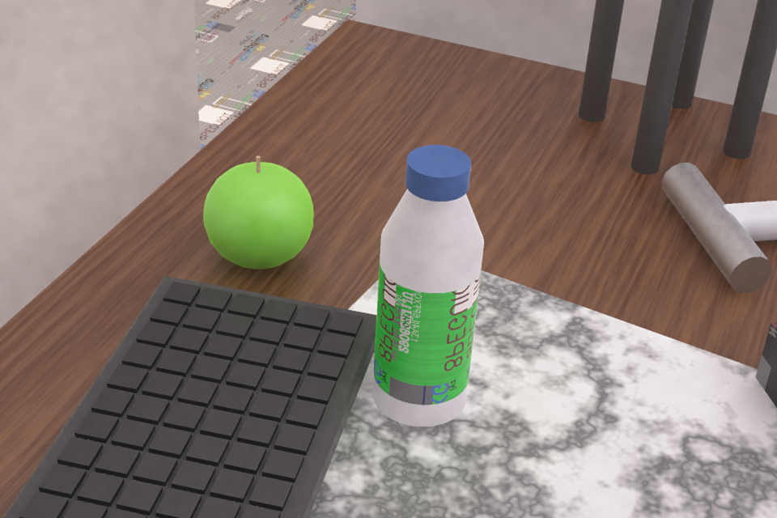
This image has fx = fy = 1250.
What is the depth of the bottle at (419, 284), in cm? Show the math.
Actual span ≈ 4.9 cm
Endpoints: (379, 280), (478, 290)
Span in pixels = √((478 - 379)² + (290 - 280)²) = 100 px
Distance from the camera = focal length × actual span / span in pixels = 1250 × 4.9 / 100 = 61.2 cm
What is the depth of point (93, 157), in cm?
103.3
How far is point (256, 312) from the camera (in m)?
0.691
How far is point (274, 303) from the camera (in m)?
0.698
